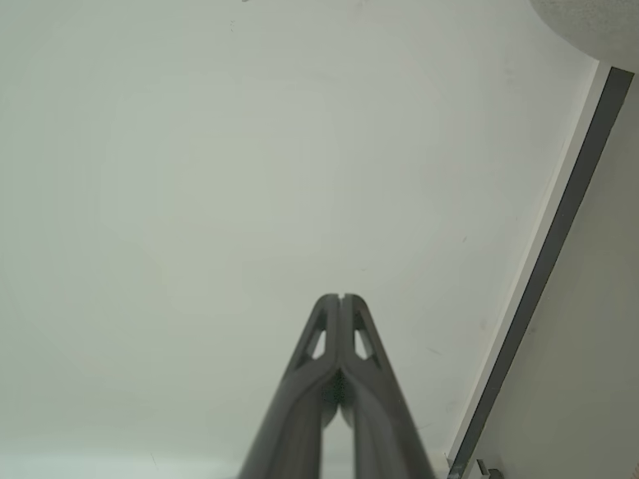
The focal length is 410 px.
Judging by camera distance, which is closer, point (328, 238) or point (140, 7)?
point (140, 7)

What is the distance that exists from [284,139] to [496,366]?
0.680 meters

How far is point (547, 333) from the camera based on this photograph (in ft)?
2.523

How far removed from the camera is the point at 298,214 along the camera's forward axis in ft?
2.350

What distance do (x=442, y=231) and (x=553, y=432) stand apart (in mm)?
449

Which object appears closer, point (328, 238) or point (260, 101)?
point (260, 101)

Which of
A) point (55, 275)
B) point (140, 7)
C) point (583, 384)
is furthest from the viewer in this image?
point (55, 275)

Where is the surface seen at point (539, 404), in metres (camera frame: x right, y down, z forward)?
(0.450, 0.338, 0.770)

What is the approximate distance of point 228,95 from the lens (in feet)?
2.065

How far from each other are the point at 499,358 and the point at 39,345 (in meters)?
0.982

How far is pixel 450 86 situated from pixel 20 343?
94.5 centimetres

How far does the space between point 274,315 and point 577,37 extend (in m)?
0.653

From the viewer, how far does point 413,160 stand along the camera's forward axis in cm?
67.5

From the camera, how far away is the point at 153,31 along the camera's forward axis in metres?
0.592

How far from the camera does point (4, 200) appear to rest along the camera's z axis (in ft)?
2.280

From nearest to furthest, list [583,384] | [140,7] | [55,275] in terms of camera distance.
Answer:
[140,7] < [583,384] < [55,275]

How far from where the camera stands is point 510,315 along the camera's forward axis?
31.94 inches

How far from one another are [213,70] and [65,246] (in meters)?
0.409

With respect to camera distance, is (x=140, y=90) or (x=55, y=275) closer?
(x=140, y=90)

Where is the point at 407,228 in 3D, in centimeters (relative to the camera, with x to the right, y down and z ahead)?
(15.8, -2.0, 73.1)

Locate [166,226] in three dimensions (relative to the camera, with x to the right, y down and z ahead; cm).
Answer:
(-26.6, -2.2, 72.3)

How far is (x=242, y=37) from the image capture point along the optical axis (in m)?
0.595

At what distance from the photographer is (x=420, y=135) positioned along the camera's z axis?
658 mm
